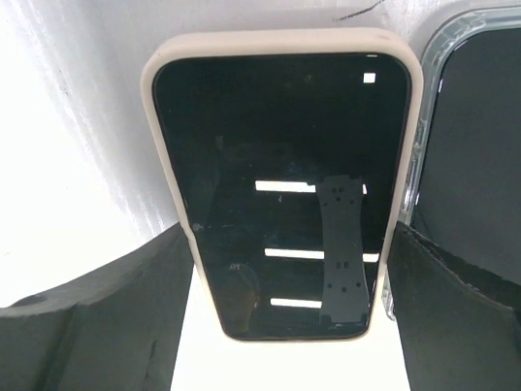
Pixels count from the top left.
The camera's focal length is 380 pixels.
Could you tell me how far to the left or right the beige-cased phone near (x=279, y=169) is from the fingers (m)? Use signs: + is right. -0.003
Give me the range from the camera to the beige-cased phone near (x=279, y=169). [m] 0.116
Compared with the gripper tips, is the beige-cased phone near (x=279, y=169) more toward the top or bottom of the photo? top
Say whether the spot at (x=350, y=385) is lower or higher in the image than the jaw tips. lower
